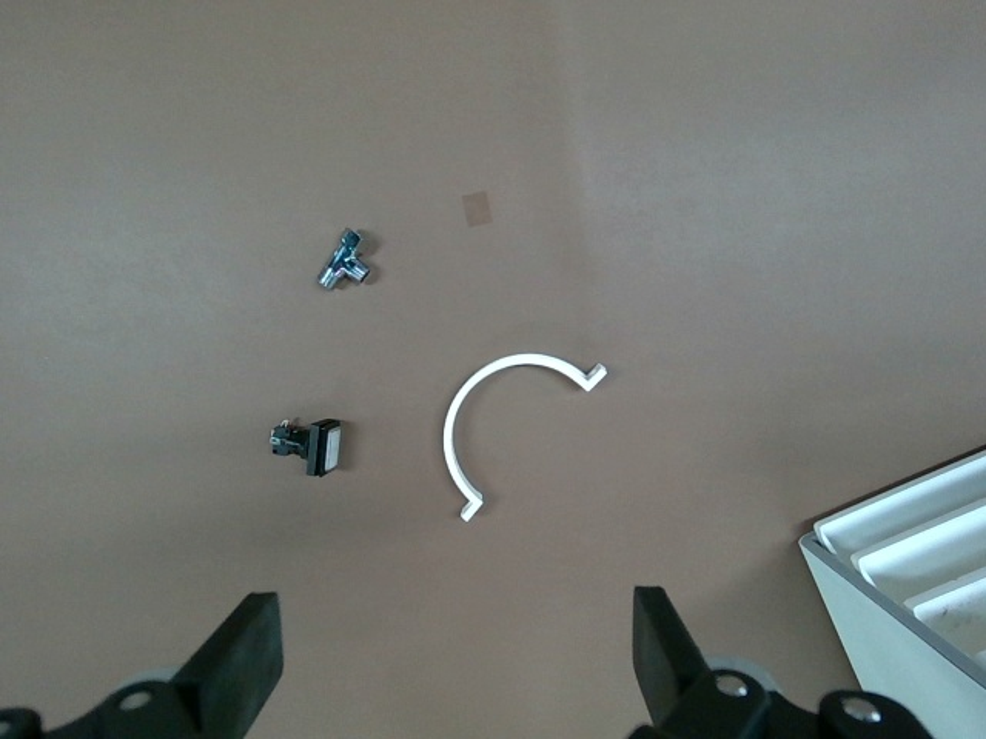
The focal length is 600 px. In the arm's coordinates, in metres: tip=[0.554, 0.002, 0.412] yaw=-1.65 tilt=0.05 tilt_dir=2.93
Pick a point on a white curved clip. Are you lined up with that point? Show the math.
White curved clip: pixel (587, 381)
Going straight down, the gripper lands at: (490, 381)
Error right in the picture ≈ 0.092 m
Error up in the picture ≈ 0.000 m
Picture right, in the arm's axes = (cos(yaw), sin(yaw)) = (cos(-1.65), sin(-1.65)) = (-0.079, -0.997)
Picture up, in the arm's axes = (-sin(yaw), cos(yaw)) = (0.997, -0.079)
Move = error right × picture right + error up × picture up = 0.092 × (-0.079, -0.997) + 0.000 × (0.997, -0.079) = (-0.007, -0.092) m
Target = tip + move = (0.554, 0.002) + (-0.007, -0.092) = (0.547, -0.090) m
Length of the move = √((-0.007)² + (-0.092)²) = 0.092 m
Lined up (within 0.02 m)? 0.092 ≥ 0.02, so no
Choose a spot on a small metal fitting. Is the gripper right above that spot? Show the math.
Small metal fitting: pixel (344, 265)
Going straight down, the gripper lands at: (490, 381)
Error right in the picture ≈ -0.132 m
Error up in the picture ≈ 0.113 m
Picture right, in the arm's axes = (cos(yaw), sin(yaw)) = (cos(-1.65), sin(-1.65)) = (-0.079, -0.997)
Picture up, in the arm's axes = (-sin(yaw), cos(yaw)) = (0.997, -0.079)
Move = error right × picture right + error up × picture up = -0.132 × (-0.079, -0.997) + 0.113 × (0.997, -0.079) = (0.123, 0.123) m
Target = tip + move = (0.554, 0.002) + (0.123, 0.123) = (0.677, 0.125) m
Length of the move = √(0.123² + 0.123²) = 0.174 m
Lined up (within 0.02 m)? 0.174 ≥ 0.02, so no
